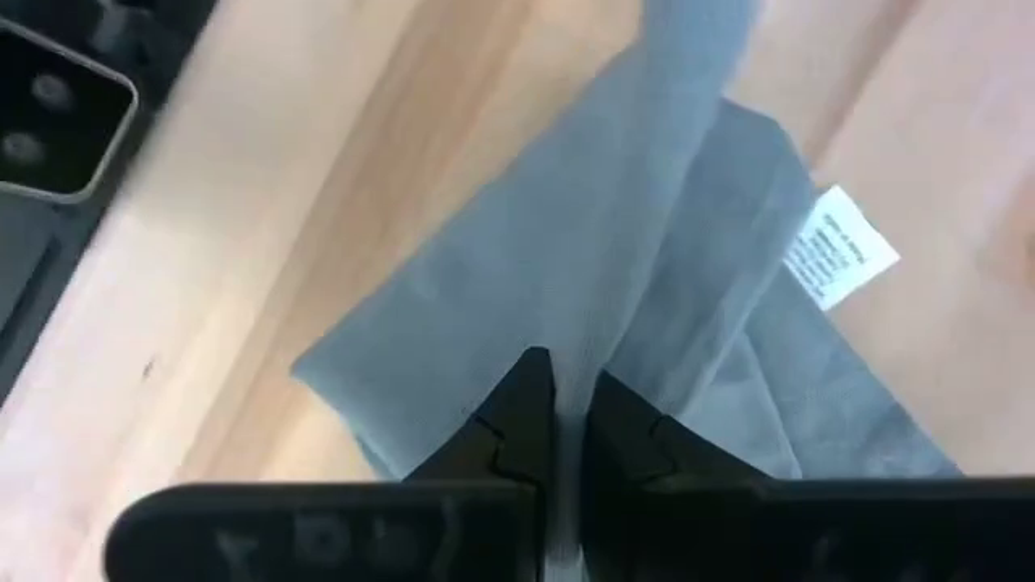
Is the white label at [838, 256] lost if only the left half of the frame is kept?
Yes
If a hand at the photo's centre retreats from the white label at [838, 256], does it go right or left?
Left
